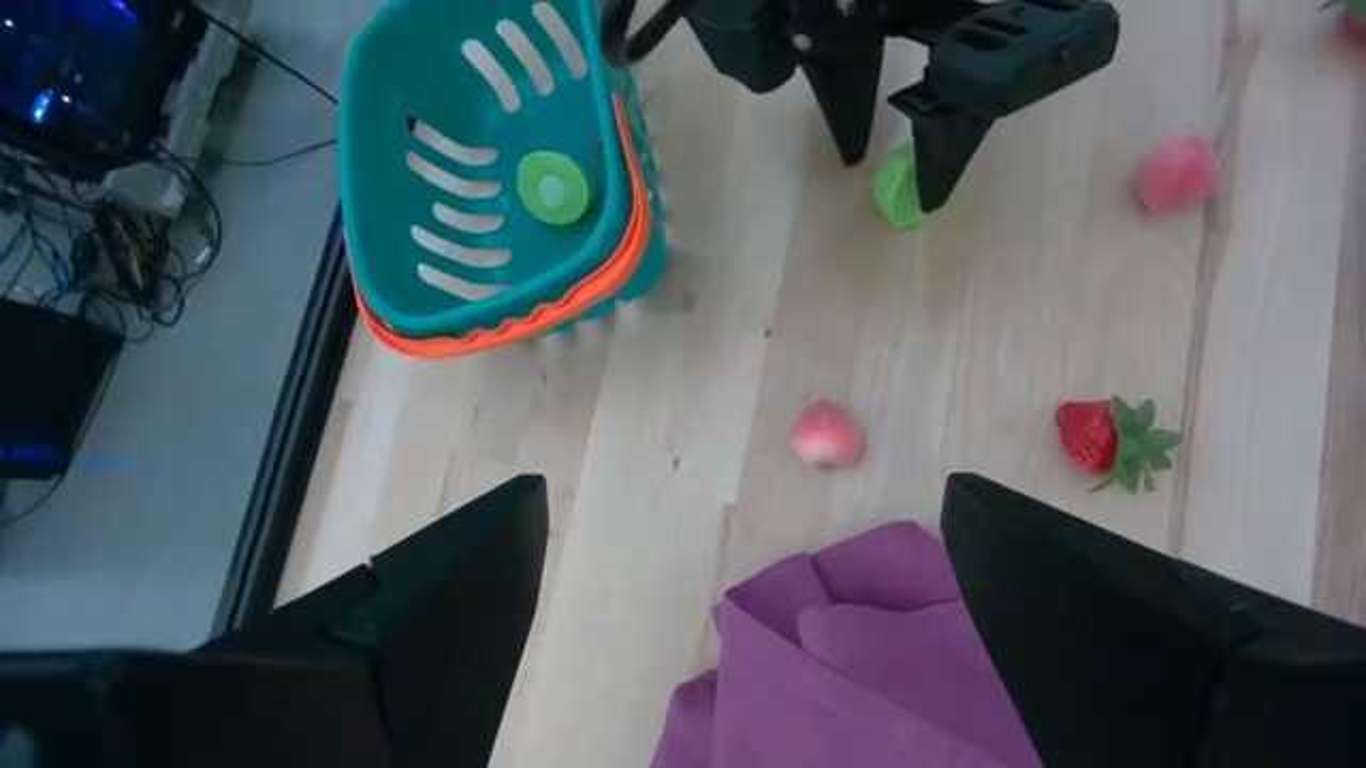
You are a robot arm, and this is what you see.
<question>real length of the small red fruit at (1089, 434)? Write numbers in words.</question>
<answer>three centimetres</answer>
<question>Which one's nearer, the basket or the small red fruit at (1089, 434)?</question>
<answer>the small red fruit</answer>
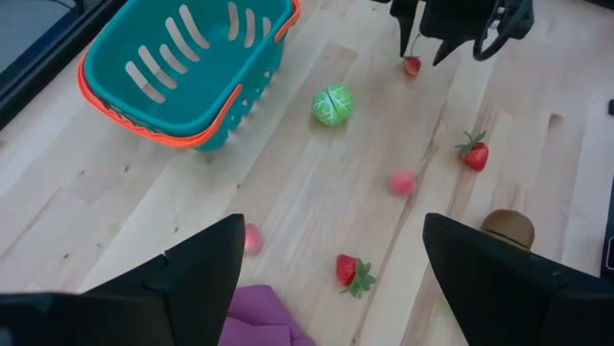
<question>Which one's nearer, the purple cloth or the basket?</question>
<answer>the purple cloth</answer>
